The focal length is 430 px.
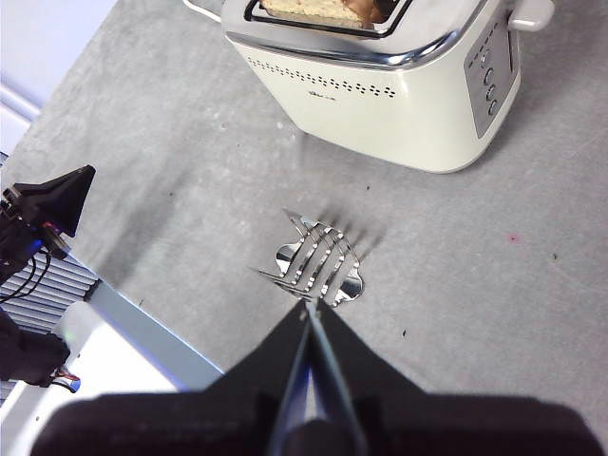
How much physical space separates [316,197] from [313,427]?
0.43 m

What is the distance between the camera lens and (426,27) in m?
0.29

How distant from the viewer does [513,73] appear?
389 millimetres

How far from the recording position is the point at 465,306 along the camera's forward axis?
38.8cm

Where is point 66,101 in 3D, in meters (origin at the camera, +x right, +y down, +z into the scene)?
(-0.480, -0.245, 0.841)

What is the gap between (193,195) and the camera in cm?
59.1

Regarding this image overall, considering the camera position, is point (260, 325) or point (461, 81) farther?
point (260, 325)

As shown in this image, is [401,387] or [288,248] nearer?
[401,387]

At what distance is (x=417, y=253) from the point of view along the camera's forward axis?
0.42 m

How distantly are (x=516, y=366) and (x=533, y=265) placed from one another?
0.288ft

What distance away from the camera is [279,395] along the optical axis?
0.08 m

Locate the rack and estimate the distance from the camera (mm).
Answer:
[318, 260], 468 mm

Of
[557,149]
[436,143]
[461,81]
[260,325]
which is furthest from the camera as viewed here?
[260,325]

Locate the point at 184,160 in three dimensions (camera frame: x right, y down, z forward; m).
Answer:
(-0.185, -0.097, 0.626)

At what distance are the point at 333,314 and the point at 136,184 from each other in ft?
1.99

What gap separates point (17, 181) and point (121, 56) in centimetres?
30.5

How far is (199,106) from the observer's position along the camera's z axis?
659mm

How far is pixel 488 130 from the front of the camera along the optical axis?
1.313ft
